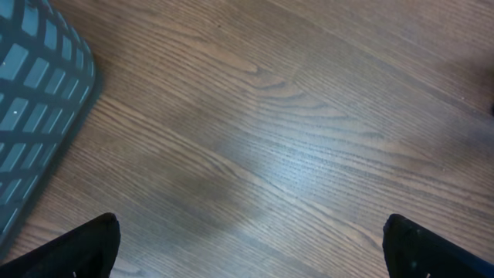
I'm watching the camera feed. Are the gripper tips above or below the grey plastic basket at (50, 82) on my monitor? below
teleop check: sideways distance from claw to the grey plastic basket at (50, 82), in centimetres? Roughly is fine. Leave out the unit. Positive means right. -16
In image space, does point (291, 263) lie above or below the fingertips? below
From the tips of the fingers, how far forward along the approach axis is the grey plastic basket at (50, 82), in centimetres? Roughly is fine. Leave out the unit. 13
